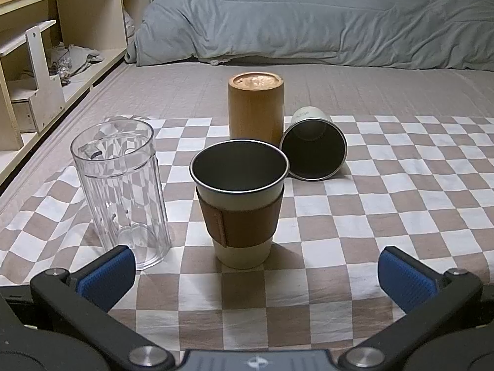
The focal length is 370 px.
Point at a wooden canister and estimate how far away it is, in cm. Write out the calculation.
Pixel: (256, 107)
Edge pixels: (228, 109), (283, 109)
Size in the image = 283 - 228 = 55 px
True size ≈ 6.7 cm
Depth = focal length × true size / size in the image = 370 × 6.7 / 55 = 45.1 cm
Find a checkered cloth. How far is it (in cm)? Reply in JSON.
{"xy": [381, 212], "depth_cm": 40.2}
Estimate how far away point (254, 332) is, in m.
0.302
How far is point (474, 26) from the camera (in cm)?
110.3
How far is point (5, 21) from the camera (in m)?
0.778
